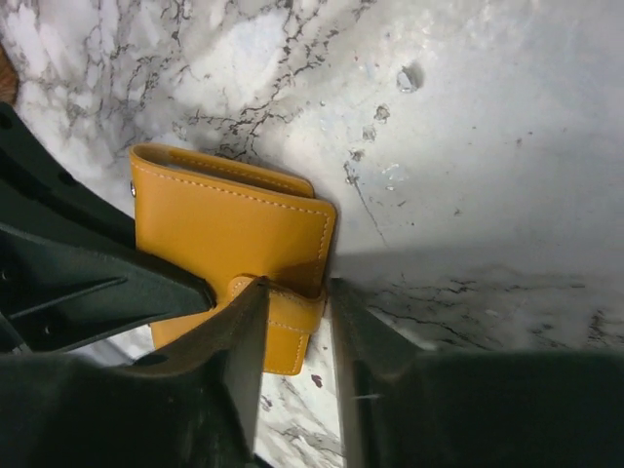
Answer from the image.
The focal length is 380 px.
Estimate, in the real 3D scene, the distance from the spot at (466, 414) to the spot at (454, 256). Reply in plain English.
Straight-line distance, the spot at (466, 414) to the spot at (454, 256): 3.4 inches.
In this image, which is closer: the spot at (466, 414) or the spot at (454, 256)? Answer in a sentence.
Of the spot at (466, 414) and the spot at (454, 256), the one in front from the camera's view is the spot at (466, 414).
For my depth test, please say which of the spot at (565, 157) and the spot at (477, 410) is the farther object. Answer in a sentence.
Measured from the camera, the farther of the spot at (565, 157) and the spot at (477, 410) is the spot at (565, 157).
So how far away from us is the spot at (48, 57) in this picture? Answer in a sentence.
The camera is separated from the spot at (48, 57) by 9.8 inches.
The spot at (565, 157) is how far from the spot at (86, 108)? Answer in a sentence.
Measured point to point, the spot at (86, 108) and the spot at (565, 157) are 10.6 inches apart.
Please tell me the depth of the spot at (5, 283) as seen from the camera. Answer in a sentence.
In camera coordinates, the spot at (5, 283) has a depth of 6.0 inches.
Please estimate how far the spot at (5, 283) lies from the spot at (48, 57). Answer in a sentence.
Going straight from the spot at (5, 283) to the spot at (48, 57) covers 6.9 inches.
